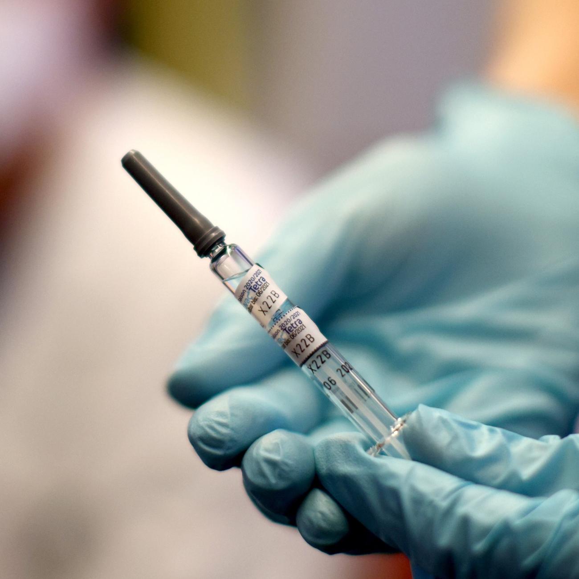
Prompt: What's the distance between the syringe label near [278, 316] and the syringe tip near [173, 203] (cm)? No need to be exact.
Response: 3

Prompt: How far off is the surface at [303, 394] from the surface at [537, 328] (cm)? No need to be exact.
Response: 7

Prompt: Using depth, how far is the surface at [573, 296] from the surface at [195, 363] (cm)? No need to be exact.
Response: 11

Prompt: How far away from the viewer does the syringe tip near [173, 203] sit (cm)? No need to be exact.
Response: 17

